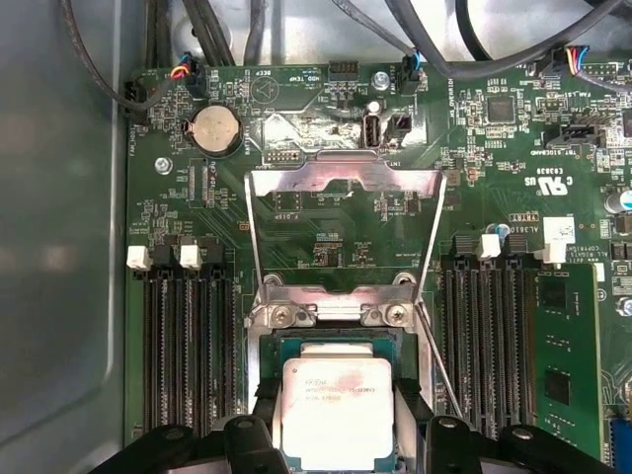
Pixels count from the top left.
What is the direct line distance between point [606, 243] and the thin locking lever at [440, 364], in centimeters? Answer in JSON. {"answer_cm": 8.8}
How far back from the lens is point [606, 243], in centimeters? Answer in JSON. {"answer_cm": 16.4}
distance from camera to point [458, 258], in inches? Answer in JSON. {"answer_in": 6.1}
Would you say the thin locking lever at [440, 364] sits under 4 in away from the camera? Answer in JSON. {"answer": false}
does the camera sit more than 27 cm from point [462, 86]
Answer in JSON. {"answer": false}
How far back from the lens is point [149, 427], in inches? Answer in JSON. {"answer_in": 6.3}
